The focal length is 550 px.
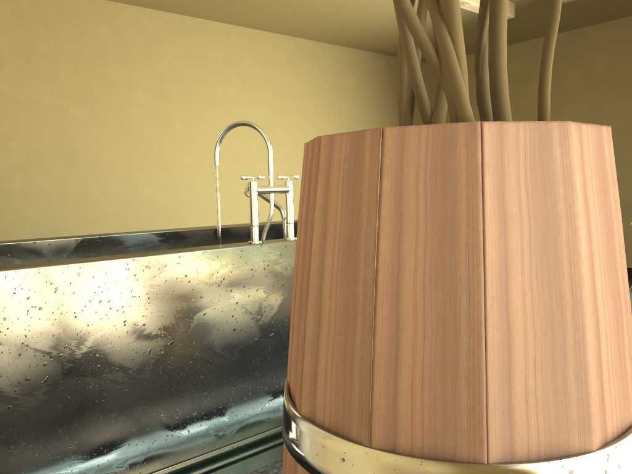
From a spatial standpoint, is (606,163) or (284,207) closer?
(606,163)

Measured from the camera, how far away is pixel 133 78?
505 cm

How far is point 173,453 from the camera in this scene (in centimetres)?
179

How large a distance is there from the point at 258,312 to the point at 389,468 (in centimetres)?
175

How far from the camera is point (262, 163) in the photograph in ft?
19.7

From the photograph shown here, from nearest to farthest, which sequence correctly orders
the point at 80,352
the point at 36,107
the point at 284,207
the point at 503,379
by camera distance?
the point at 503,379 → the point at 80,352 → the point at 36,107 → the point at 284,207

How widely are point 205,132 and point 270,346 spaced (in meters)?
3.91

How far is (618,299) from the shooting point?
29cm

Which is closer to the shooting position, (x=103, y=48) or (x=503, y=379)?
(x=503, y=379)

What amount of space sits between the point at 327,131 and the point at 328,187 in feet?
20.9

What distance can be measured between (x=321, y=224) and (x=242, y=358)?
1.73 m

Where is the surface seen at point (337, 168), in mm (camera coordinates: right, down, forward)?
(12, -32, 293)

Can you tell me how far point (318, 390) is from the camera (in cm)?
30

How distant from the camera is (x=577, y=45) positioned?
6.18 meters

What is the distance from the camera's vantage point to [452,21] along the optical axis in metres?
0.25

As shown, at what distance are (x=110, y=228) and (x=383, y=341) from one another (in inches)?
200

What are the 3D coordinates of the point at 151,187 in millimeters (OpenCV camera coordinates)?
(-1563, -387, 5201)

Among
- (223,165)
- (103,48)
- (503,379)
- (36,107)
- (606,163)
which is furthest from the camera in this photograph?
(223,165)

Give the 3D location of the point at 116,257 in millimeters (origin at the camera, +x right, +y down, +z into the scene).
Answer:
(-612, 87, 1678)

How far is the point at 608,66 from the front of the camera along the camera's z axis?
19.5 ft

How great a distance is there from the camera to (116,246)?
8.60ft

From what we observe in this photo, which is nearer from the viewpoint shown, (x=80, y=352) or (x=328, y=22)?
(x=80, y=352)

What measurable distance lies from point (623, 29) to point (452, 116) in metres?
6.70
